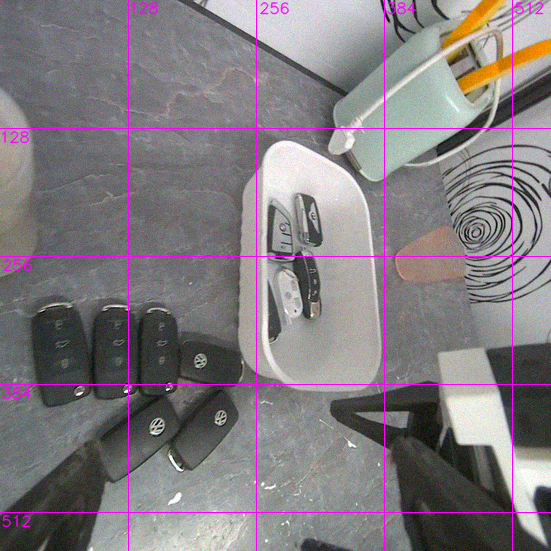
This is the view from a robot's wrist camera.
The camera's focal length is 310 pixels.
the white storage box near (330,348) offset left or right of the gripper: Right: 4 inches
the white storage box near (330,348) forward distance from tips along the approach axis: 10 inches
